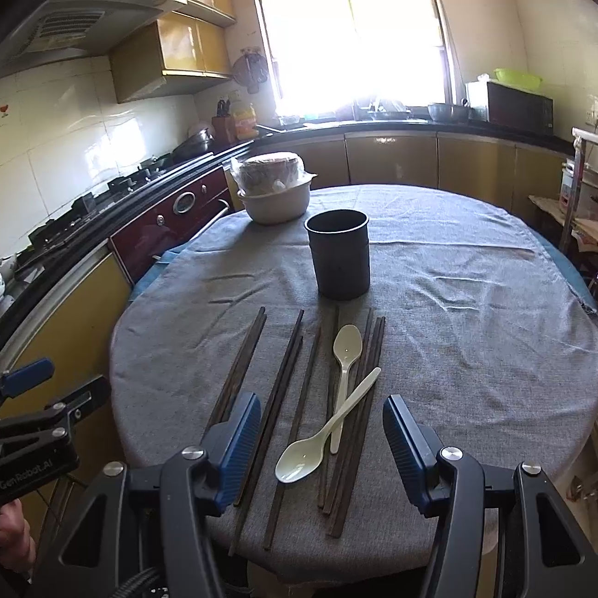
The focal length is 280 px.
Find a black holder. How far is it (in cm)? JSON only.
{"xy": [338, 233], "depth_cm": 31.5}
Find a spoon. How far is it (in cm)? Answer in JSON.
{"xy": [300, 459], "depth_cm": 22.1}
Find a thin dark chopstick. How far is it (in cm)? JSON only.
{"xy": [277, 503], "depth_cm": 19.9}
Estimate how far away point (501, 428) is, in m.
0.213
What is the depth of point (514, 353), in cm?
27.0
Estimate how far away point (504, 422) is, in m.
0.216
